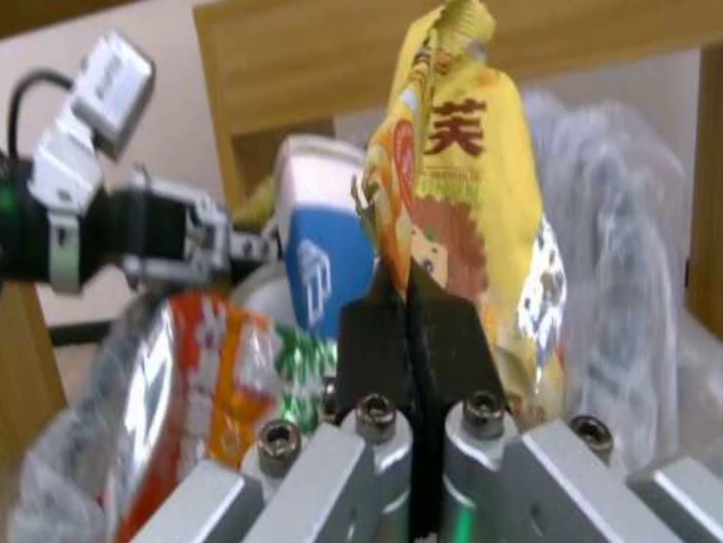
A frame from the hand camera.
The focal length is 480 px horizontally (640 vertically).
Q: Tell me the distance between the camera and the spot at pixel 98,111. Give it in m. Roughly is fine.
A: Roughly 0.22 meters from the viewpoint.
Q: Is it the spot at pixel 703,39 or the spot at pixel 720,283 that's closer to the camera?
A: The spot at pixel 703,39.
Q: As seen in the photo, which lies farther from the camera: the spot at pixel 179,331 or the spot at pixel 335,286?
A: It's the spot at pixel 335,286.
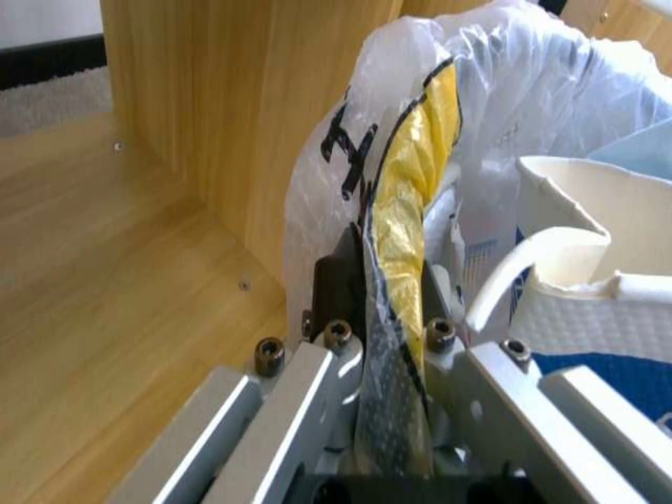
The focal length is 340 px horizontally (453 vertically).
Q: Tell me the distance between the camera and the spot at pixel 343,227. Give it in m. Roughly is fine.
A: Roughly 0.14 meters from the viewpoint.
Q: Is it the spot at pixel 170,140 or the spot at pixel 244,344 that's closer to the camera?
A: The spot at pixel 244,344.
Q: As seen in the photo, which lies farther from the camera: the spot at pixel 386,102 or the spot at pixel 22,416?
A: It's the spot at pixel 22,416.
